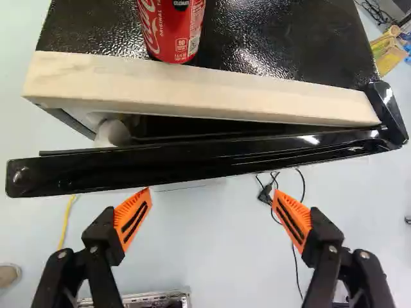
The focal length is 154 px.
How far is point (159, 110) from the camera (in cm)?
17.1
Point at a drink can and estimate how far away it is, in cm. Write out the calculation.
Pixel: (167, 32)
Edges: (143, 32), (200, 32)
Span in pixels = 200 - 143 = 57 px
Actual span ≈ 5.9 cm
Distance = focal length * actual span / span in pixels = 154 * 5.9 / 57 = 15.9 cm
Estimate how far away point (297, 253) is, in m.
1.011
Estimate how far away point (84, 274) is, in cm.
10.6
